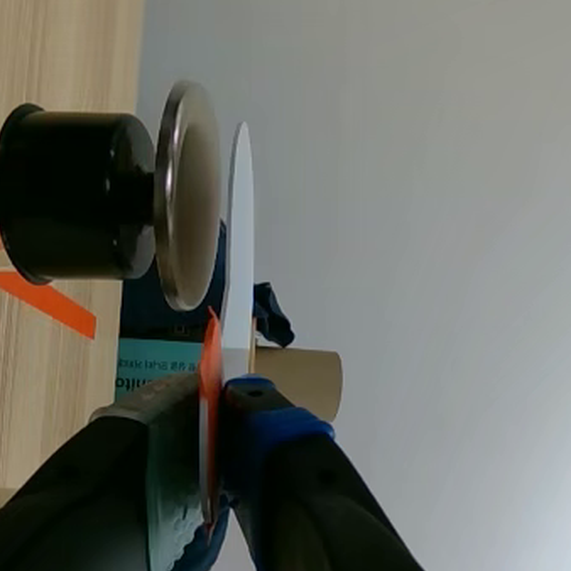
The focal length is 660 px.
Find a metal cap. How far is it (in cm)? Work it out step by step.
Position in the image: (181, 191)
Edges: (188, 81), (188, 309)
Size in pixels = 309 - 81 = 228 px
Physical size ≈ 4.7 cm
Depth = focal length × physical size / size in pixels = 660 × 4.7 / 228 = 13.6 cm
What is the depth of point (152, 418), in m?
0.102
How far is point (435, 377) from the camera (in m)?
1.237
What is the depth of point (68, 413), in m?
0.483
